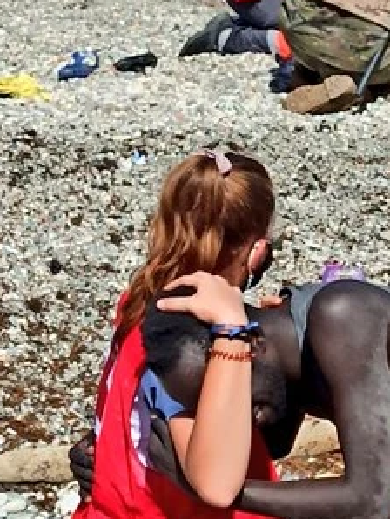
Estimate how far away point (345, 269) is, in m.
7.188
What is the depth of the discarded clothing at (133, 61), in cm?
1135.2
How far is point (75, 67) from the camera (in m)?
11.113
